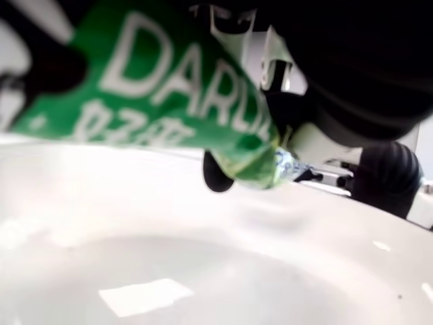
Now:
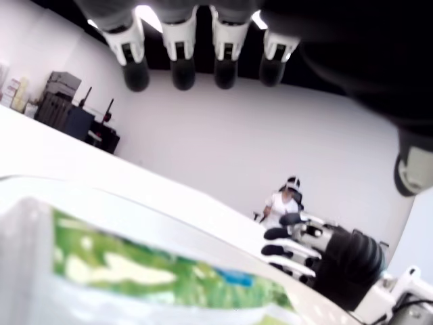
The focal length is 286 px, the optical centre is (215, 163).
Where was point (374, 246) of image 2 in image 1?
[408, 152]
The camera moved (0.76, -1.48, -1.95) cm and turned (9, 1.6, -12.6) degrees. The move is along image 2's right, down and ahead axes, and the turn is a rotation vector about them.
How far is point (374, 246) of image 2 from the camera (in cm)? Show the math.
In image 1: (408, 152)
Lens distortion: too large to triangulate
Estimated depth ≈ 19.7 cm
